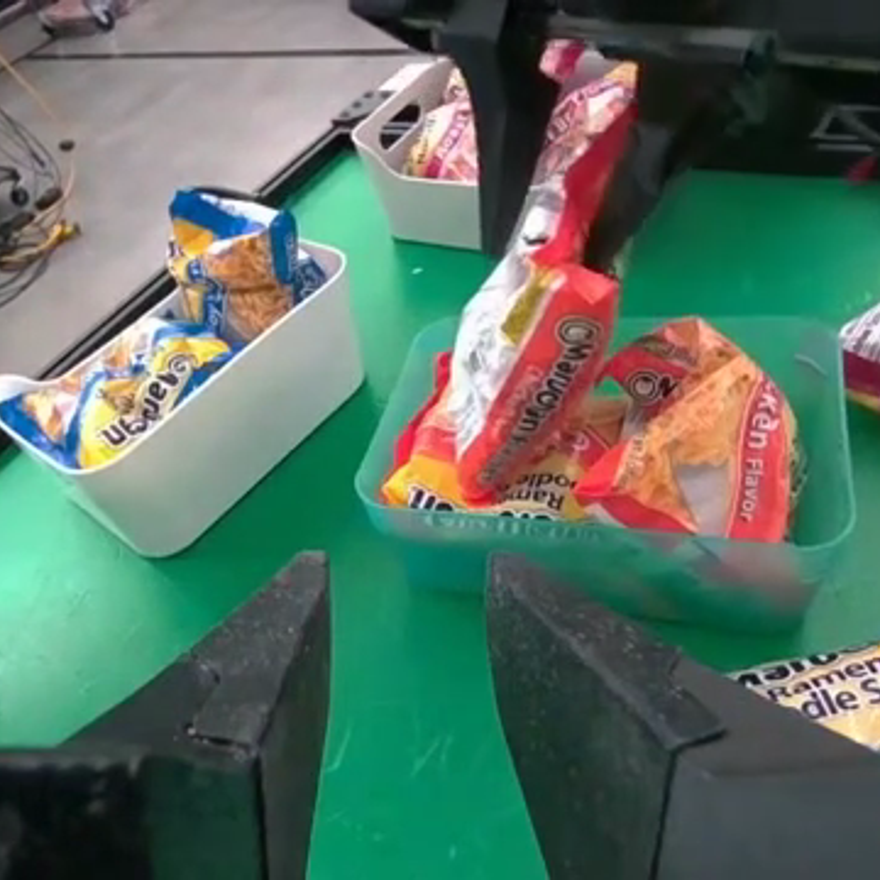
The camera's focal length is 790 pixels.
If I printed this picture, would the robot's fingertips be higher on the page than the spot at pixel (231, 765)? Yes.
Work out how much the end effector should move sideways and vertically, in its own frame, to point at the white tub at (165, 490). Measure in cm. Left: 9.8 centimeters; down: 10.2 centimeters.
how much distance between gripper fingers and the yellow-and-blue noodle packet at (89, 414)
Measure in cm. 33.4 centimeters.
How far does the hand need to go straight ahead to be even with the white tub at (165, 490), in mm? 274 millimeters.
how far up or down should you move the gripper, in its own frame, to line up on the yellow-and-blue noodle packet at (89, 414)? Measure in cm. Down: 6.9 centimeters.
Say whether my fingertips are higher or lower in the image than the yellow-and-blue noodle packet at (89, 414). Lower.
